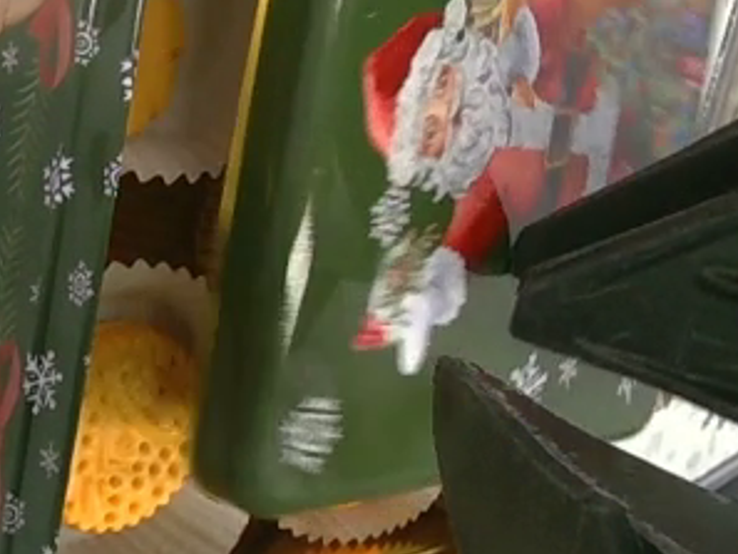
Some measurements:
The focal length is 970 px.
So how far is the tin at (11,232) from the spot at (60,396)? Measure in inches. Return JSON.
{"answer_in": 1.3}
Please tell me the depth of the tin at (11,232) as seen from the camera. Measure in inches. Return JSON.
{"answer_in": 6.6}
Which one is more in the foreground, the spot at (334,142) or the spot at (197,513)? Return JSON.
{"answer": "spot at (334,142)"}
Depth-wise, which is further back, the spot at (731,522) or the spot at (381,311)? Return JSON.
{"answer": "spot at (381,311)"}
